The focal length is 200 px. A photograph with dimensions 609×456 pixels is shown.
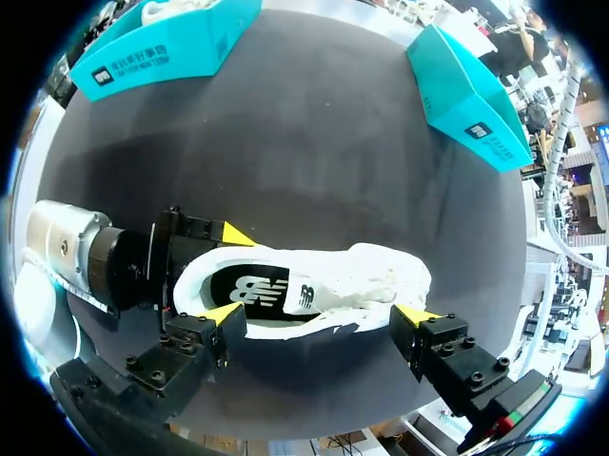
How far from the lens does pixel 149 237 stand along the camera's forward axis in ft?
0.48

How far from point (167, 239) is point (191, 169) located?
0.355 ft

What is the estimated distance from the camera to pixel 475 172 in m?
0.36

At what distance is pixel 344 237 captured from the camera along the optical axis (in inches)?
10.36

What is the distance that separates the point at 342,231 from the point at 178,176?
0.23 metres

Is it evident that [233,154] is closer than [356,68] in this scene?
Yes

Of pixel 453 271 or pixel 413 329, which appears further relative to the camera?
pixel 453 271

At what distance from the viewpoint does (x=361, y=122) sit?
0.28m

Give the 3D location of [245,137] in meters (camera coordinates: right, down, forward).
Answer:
(-0.097, -0.130, 0.235)

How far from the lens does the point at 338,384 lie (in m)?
0.25

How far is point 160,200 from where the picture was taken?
0.662ft

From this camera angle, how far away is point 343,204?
0.870 feet

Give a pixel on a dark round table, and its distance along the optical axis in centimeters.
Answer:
[315, 123], 26.1 centimeters

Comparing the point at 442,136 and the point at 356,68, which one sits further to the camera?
the point at 442,136

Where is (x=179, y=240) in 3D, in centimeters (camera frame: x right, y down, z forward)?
(-14.0, 0.7, 16.8)

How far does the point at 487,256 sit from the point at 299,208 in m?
0.47

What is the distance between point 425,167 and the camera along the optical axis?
1.018 feet

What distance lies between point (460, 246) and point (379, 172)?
0.23 meters
